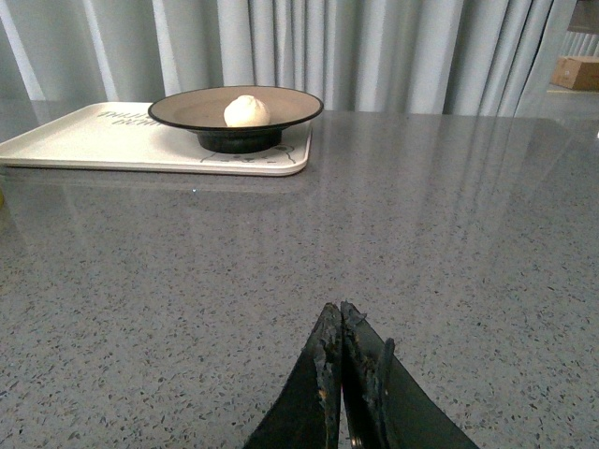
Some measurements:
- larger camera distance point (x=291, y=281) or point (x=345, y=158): point (x=345, y=158)
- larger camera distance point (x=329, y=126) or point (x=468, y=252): point (x=329, y=126)
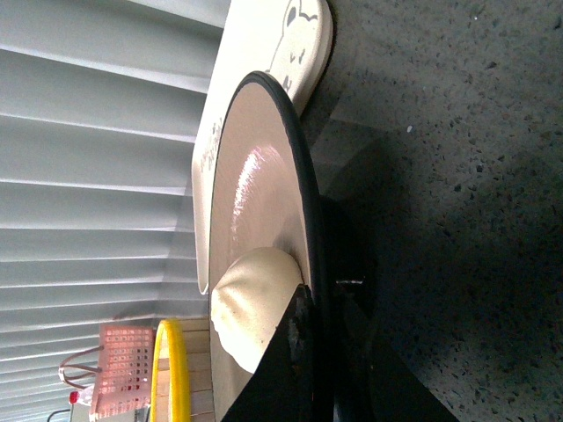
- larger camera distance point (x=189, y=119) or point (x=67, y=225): point (x=67, y=225)
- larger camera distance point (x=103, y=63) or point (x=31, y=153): point (x=31, y=153)
